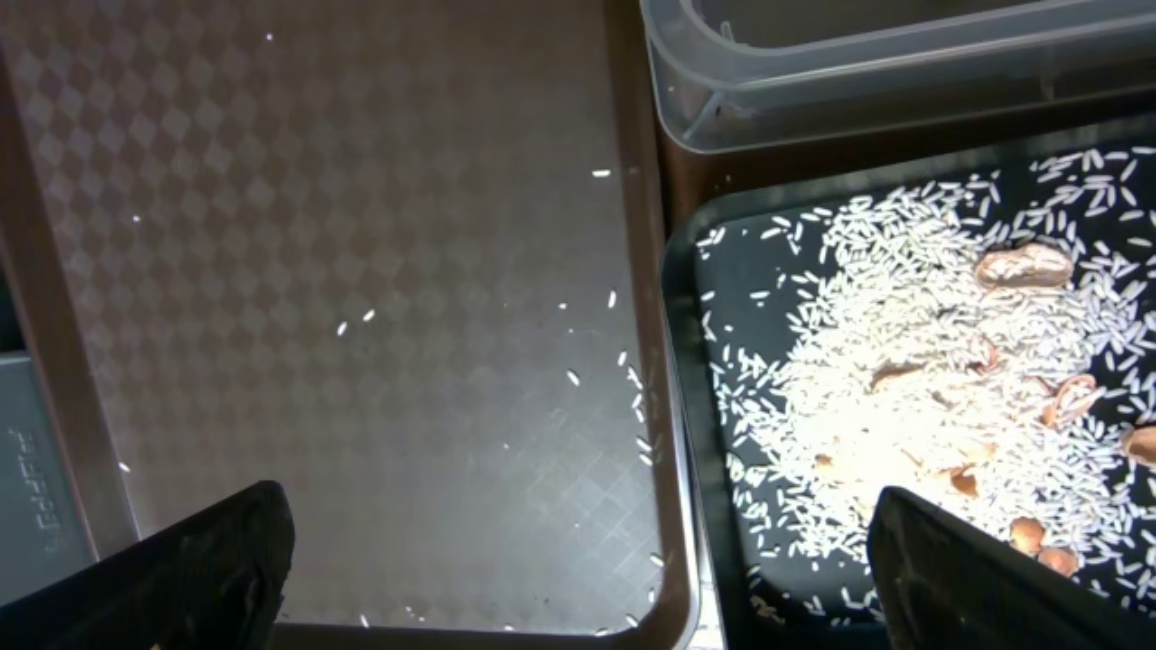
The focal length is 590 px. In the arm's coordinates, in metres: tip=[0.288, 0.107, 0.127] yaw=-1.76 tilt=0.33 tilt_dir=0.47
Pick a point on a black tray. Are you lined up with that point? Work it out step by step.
Black tray: pixel (745, 271)
Going straight down, the gripper lands at: (646, 355)
Offset right in the picture ≈ 0.035 m
Offset up in the picture ≈ 0.033 m
Picture right, in the arm's axes = (cos(yaw), sin(yaw)) = (cos(-1.76), sin(-1.76)) = (-0.188, -0.982)
Picture up, in the arm's axes = (-sin(yaw), cos(yaw)) = (0.982, -0.188)
Move = offset right × picture right + offset up × picture up = 0.035 × (-0.188, -0.982) + 0.033 × (0.982, -0.188) = (0.026, -0.041) m
Target = tip + move = (0.288, 0.107) + (0.026, -0.041) = (0.314, 0.066) m
Length of the move = √(0.026² + (-0.041)²) = 0.049 m
Lined up (within 0.02 m)? 0.049 ≥ 0.02, so no
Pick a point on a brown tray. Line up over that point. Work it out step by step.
Brown tray: pixel (295, 165)
Going straight down, the gripper lands at: (646, 355)
Offset right in the picture ≈ -0.146 m
Offset up in the picture ≈ 0.073 m
Picture right, in the arm's axes = (cos(yaw), sin(yaw)) = (cos(-1.76), sin(-1.76)) = (-0.188, -0.982)
Picture up, in the arm's axes = (-sin(yaw), cos(yaw)) = (0.982, -0.188)
Move = offset right × picture right + offset up × picture up = -0.146 × (-0.188, -0.982) + 0.073 × (0.982, -0.188) = (0.099, 0.130) m
Target = tip + move = (0.288, 0.107) + (0.099, 0.130) = (0.387, 0.237) m
Length of the move = √(0.099² + 0.130²) = 0.163 m
Lined up before the move (within 0.02 m)? 0.163 ≥ 0.02, so no
